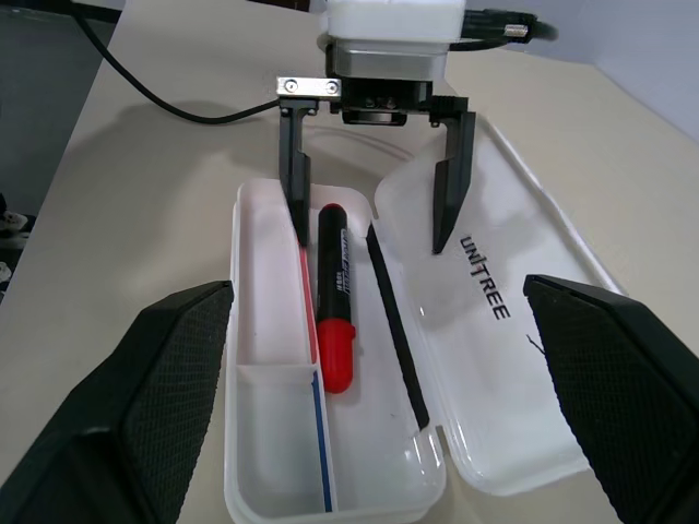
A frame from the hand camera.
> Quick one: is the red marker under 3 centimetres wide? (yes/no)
Yes.
